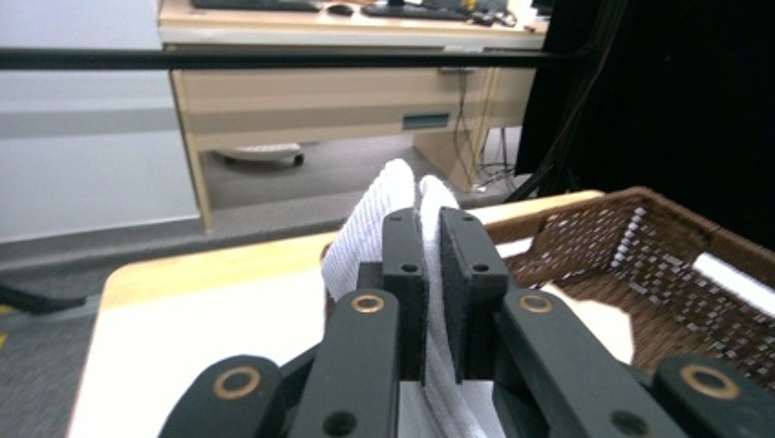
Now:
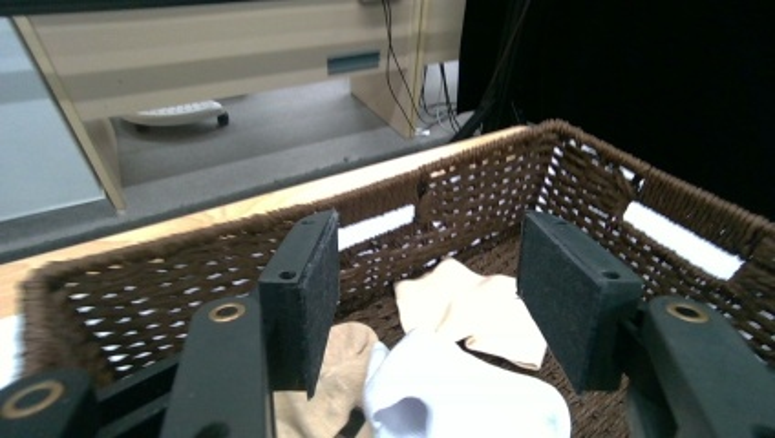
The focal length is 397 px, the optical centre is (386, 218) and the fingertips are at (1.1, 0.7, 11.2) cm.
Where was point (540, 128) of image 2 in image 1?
[628, 192]
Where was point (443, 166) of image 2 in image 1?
[558, 212]
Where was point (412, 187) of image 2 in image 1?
[535, 224]
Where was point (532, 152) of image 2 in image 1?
[620, 209]
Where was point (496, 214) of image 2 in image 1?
[585, 255]
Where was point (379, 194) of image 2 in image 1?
[515, 226]
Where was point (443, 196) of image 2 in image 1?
[553, 234]
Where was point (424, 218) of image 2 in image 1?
[538, 249]
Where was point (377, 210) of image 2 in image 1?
[511, 238]
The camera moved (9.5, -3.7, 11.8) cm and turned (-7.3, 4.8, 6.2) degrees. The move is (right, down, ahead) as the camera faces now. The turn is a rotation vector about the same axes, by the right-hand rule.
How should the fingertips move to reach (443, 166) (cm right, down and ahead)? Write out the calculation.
Match in image 1: (558, 212)
Lens distortion: small
With the camera's turn undone = (558, 212) rotated by (7.3, -4.8, -6.2) degrees = (517, 146)
Disparity in x = 517 - 443 = 74 px
Pixels from centre = 517 - 386 = 131 px
Depth = (focal length × move right - pixels from centre × move ahead) / disparity = (397 × 9.5 - 131 × 11.8) / 74 = (3771.5 - 1545.8) / 74 = 2225.7 / 74 = 30.1 cm
Right of the camera = (x - centre x) × depth / focal length = (443 - 386) × 30.1 / 397 = 4.3 cm
Down from the camera = (y - centre y) × depth / focal length = (166 - 218) × 30.1 / 397 = -3.9 cm
Offset = (right, down, depth) - fingertips = (4.3, -3.9, 30.1) - (1.1, 0.7, 11.2) = (3.2, -4.6, 18.9) cm
Between the fingers? no
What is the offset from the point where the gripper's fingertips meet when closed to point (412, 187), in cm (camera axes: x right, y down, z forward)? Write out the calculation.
Match in image 1: (535, 224)
Lens distortion: small
With the camera's turn undone = (535, 224) rotated by (7.3, -4.8, -6.2) degrees = (496, 160)
Disparity in x = 496 - 412 = 84 px
Pixels from centre = 496 - 386 = 110 px
Depth = (focal length × move right - pixels from centre × move ahead) / disparity = (397 × 9.5 - 110 × 11.8) / 84 = (3771.5 - 1298) / 84 = 2473.5 / 84 = 29.4 cm
Right of the camera = (x - centre x) × depth / focal length = (412 - 386) × 29.4 / 397 = 1.9 cm
Down from the camera = (y - centre y) × depth / focal length = (187 - 218) × 29.4 / 397 = -2.3 cm
Offset = (right, down, depth) - fingertips = (1.9, -2.3, 29.4) - (1.1, 0.7, 11.2) = (0.8, -3.0, 18.2) cm
Between the fingers? no
